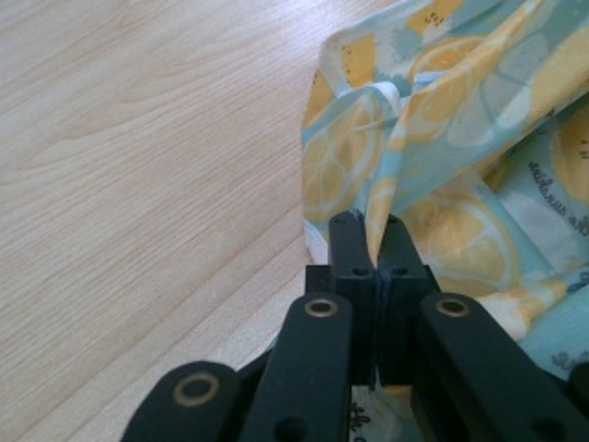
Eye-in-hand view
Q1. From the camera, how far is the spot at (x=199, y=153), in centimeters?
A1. Approximately 17.2 centimeters

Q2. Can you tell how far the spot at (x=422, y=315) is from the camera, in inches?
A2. Approximately 2.7 inches

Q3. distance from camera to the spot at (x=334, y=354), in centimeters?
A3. Approximately 6.1 centimeters

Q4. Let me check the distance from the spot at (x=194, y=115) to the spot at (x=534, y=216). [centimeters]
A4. Approximately 14.5 centimeters

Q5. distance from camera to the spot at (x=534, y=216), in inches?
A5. Approximately 5.3 inches

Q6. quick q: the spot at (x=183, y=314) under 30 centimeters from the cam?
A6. Yes

